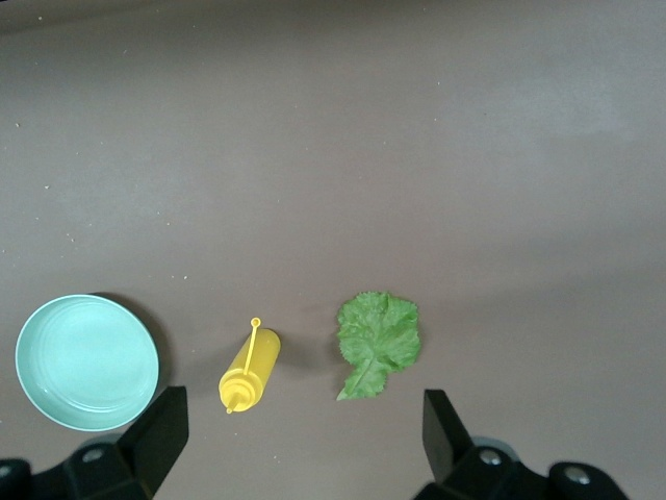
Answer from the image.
Teleop check — nudging the hand 0.2 metres forward, would it still be short of the yellow plastic squeeze bottle? Answer yes or no.

Yes.

How far in front of the end effector tip, along its axis, is the green lettuce leaf (m)?

0.382

Sideways distance, fingertips to the green lettuce leaf (m)?

right 0.073

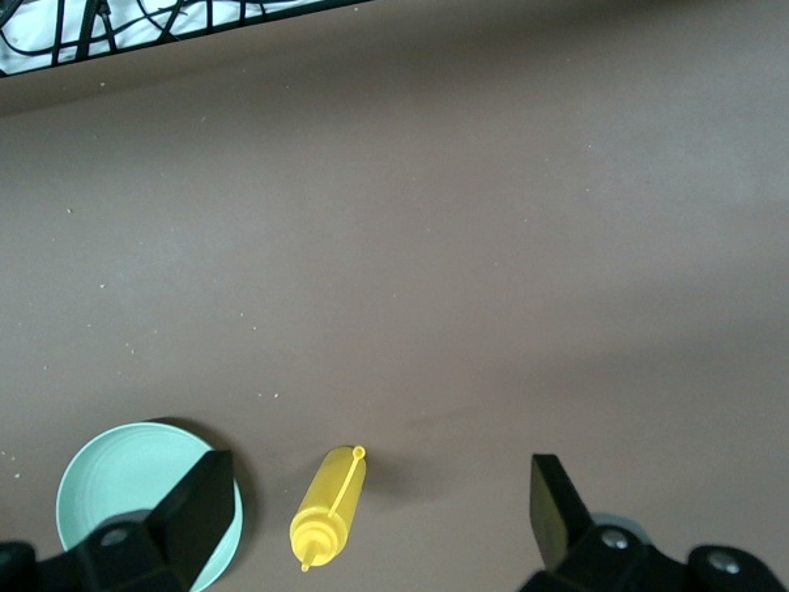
Teleop check — nudging the hand 0.54 metres forward, would it still be short of the yellow plastic squeeze bottle? Answer yes or no.

No.

Sideways distance, fingertips to the yellow plastic squeeze bottle (m)?

left 0.068

